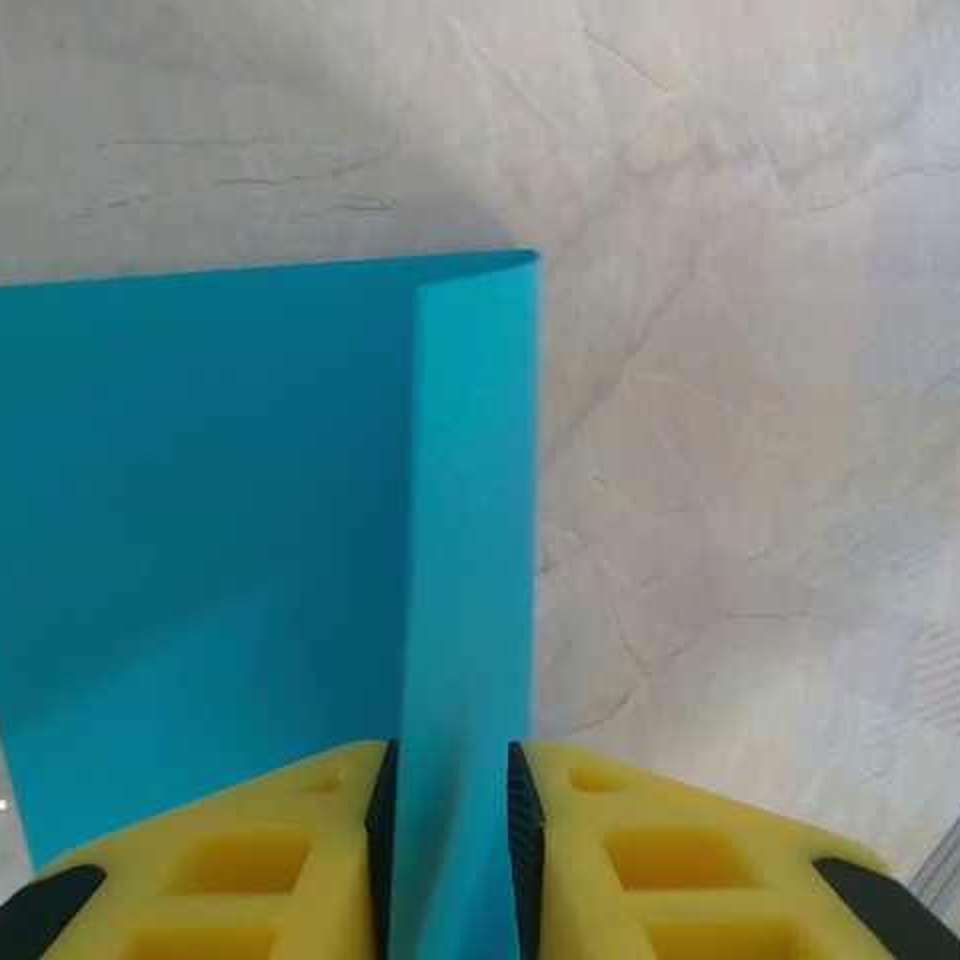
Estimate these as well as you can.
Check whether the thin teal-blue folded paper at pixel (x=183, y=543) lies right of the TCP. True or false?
False.
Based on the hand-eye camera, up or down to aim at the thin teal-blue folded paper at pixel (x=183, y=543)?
Up.
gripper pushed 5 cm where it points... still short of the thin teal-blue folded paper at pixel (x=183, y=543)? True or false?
False.
